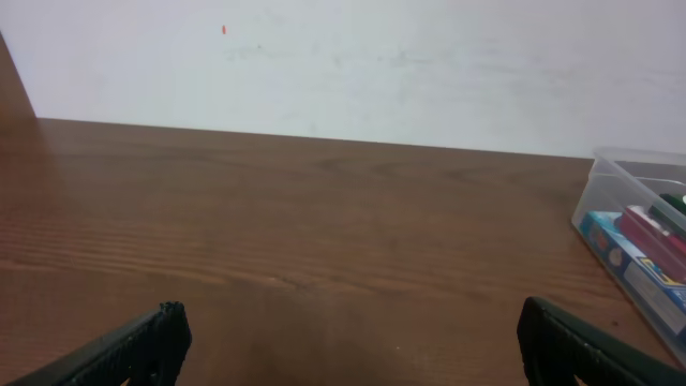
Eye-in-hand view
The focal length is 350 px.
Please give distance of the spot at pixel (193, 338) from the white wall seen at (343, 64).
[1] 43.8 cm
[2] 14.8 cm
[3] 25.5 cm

1

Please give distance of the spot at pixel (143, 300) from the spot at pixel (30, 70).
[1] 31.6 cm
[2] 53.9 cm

2

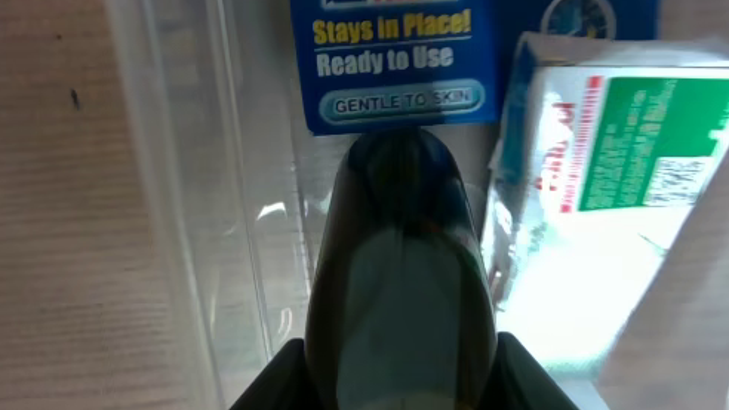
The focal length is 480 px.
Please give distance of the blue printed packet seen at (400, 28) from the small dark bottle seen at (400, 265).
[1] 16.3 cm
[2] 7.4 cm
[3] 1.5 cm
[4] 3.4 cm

2

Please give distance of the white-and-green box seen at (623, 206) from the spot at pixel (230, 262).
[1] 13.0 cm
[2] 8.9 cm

1

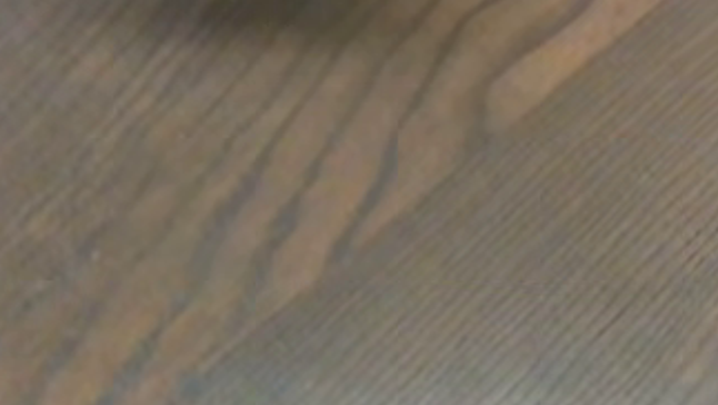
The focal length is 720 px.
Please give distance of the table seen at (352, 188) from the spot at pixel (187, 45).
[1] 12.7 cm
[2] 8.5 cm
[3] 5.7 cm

2

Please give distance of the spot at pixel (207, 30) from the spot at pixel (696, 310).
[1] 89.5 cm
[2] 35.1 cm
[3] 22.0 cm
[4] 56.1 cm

3

